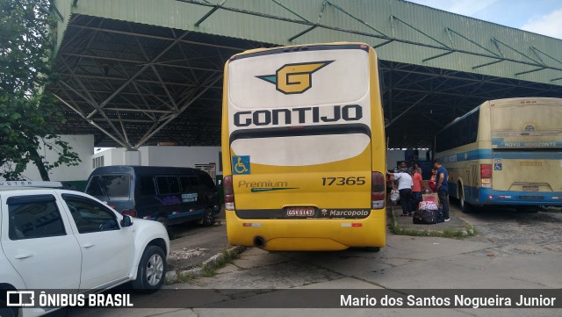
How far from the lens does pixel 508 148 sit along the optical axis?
40.3 feet

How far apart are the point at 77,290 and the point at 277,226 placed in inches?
117

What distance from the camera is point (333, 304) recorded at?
5766 mm

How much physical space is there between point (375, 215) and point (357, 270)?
1663 millimetres

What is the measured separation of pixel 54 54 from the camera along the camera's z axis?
14023 millimetres

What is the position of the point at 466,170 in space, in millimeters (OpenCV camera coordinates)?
(6451, 427, 14586)

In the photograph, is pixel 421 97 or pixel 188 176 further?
pixel 421 97

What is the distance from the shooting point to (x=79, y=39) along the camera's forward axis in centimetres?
1455

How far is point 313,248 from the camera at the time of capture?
671 cm

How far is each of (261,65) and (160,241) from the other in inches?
132

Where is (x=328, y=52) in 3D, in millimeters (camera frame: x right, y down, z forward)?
(767, -1702, 6727)

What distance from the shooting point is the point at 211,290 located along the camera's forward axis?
666 cm

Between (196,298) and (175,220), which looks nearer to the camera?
(196,298)

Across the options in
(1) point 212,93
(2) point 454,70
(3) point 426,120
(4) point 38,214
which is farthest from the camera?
(3) point 426,120

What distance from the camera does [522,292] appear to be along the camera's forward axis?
6.06 m

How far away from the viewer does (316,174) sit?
6.58m

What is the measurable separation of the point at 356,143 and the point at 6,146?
22.1 feet

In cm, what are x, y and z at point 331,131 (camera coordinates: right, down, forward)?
(79, -43, 659)

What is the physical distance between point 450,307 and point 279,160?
10.5 ft

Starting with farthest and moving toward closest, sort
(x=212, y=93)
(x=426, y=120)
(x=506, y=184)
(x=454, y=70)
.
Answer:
(x=426, y=120) > (x=212, y=93) > (x=454, y=70) > (x=506, y=184)

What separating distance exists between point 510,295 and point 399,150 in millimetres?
29235

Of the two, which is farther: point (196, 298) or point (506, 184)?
point (506, 184)

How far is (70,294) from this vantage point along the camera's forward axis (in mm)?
4820
